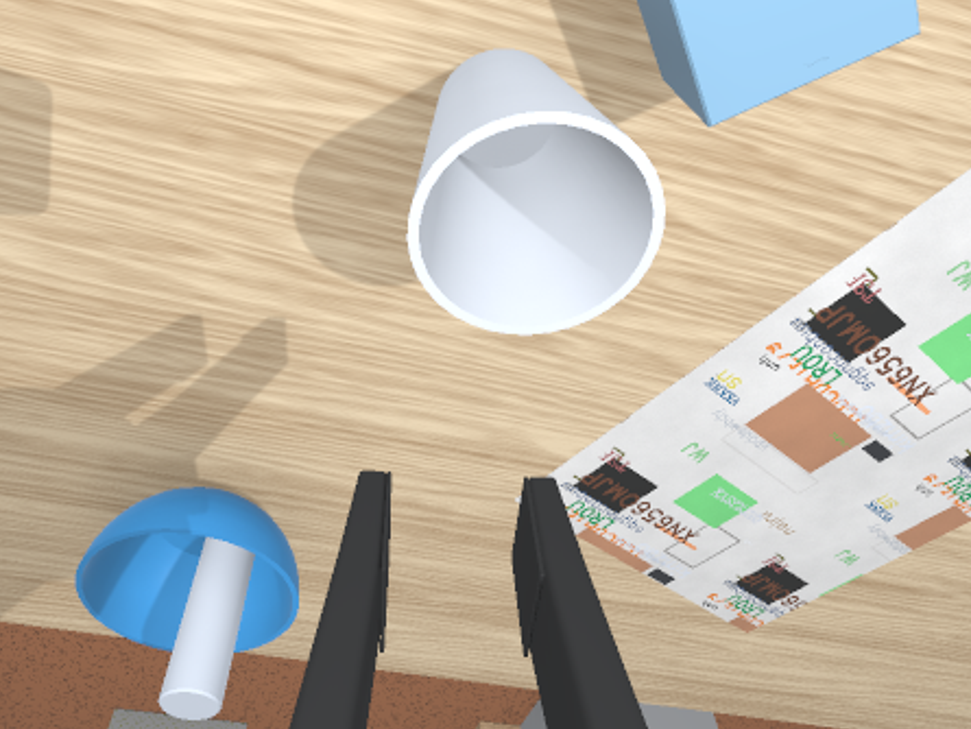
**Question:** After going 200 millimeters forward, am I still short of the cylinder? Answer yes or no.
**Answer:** no

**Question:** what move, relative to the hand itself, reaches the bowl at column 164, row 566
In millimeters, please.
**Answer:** left 151 millimeters, down 227 millimeters, forward 154 millimeters

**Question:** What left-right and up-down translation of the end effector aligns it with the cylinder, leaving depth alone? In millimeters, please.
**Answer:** left 107 millimeters, down 201 millimeters

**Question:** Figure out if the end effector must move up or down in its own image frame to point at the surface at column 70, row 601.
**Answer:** down

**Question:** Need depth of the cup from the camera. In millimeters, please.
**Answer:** 237 millimeters

